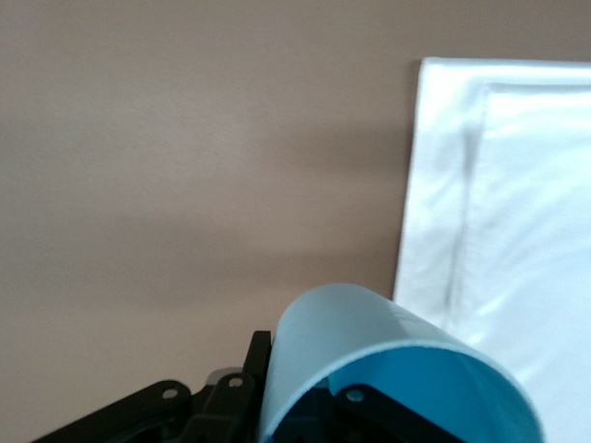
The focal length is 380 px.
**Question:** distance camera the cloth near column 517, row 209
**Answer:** 26.9 centimetres.

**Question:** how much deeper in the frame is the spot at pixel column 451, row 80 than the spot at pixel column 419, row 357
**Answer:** 8.0 centimetres.

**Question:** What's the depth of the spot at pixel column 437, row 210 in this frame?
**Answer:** 27.2 centimetres.

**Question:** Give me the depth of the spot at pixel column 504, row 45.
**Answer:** 24.9 centimetres.

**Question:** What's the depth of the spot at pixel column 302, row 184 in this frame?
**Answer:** 27.3 centimetres.

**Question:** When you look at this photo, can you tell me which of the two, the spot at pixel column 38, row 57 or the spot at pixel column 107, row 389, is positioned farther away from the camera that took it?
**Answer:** The spot at pixel column 107, row 389.

